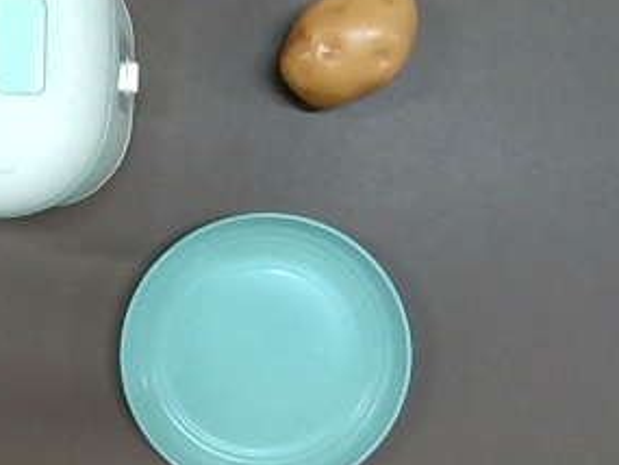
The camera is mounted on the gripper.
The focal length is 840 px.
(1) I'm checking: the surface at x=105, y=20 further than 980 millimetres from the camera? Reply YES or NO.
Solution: NO
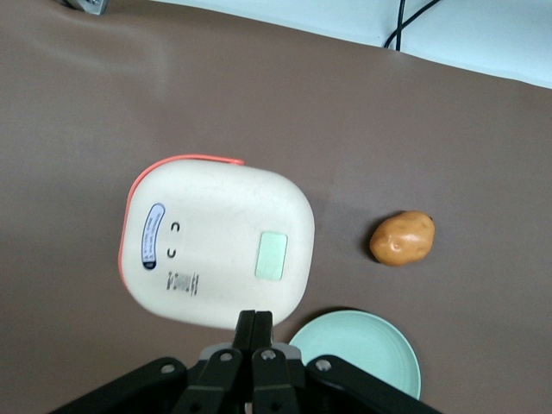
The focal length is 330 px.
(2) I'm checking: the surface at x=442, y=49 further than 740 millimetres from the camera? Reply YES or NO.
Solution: NO
